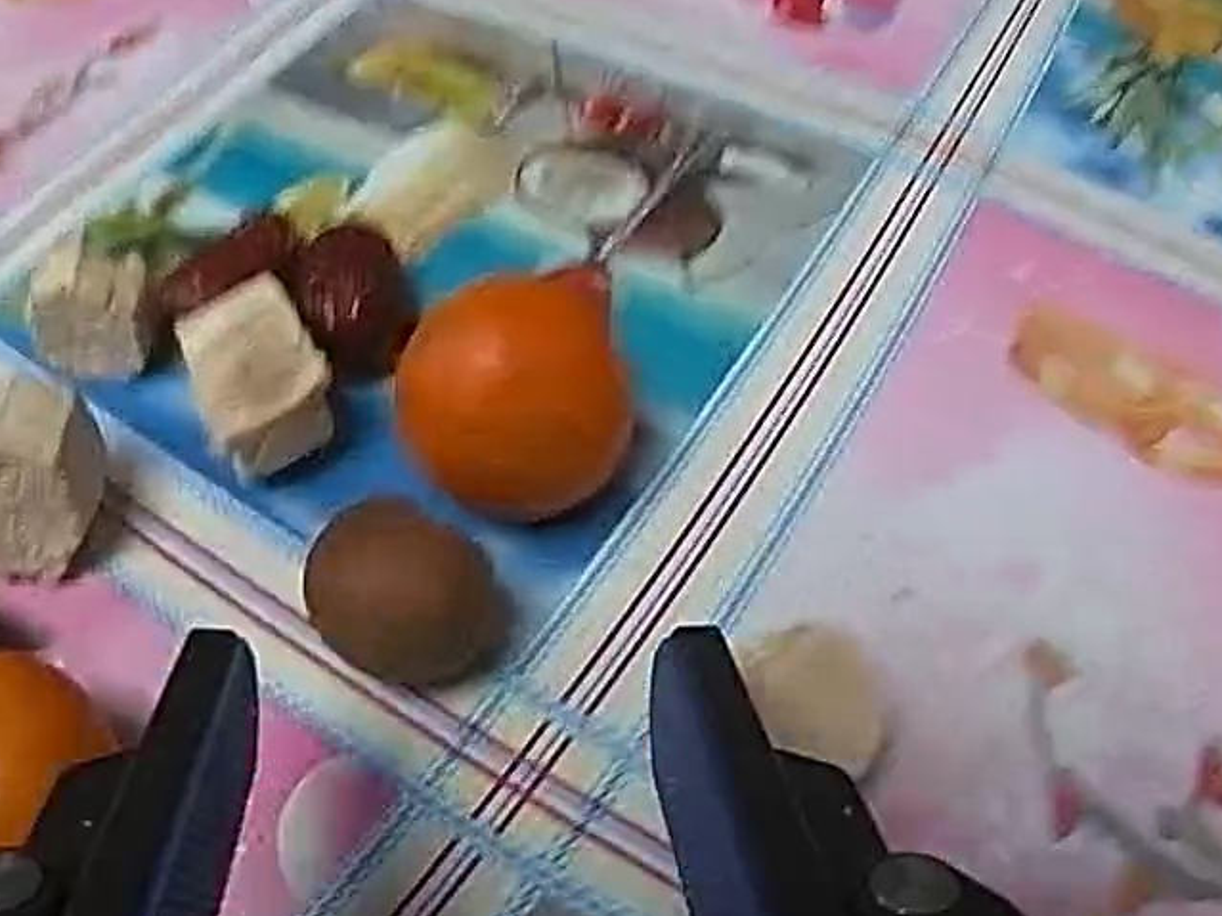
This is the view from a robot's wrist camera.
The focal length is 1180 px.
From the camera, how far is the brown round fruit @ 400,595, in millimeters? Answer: 141 mm
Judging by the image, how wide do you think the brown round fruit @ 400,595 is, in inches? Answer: 1.0 in
